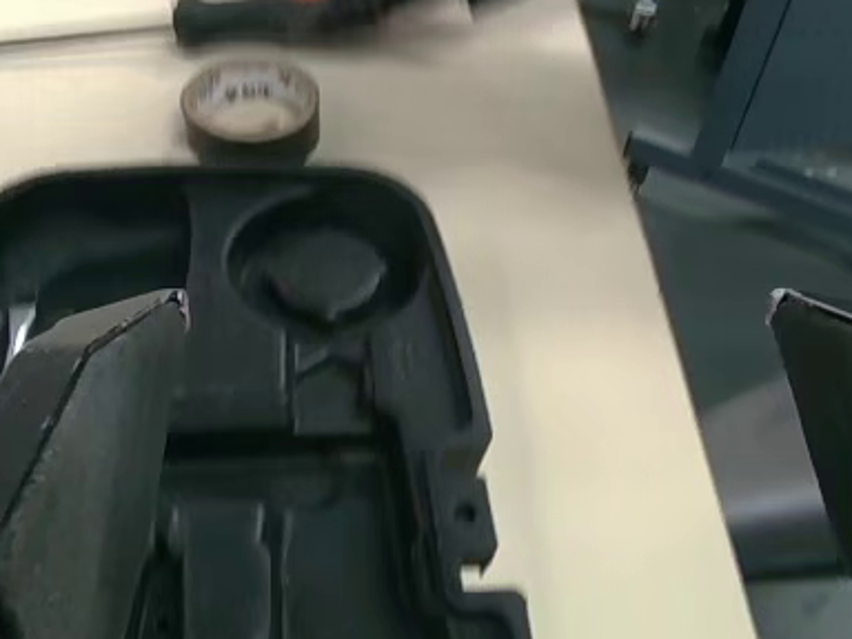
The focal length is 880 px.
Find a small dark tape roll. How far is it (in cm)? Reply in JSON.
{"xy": [249, 112], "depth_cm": 31.7}
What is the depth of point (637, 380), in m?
0.261
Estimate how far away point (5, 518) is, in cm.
6.1
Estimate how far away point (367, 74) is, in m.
0.353
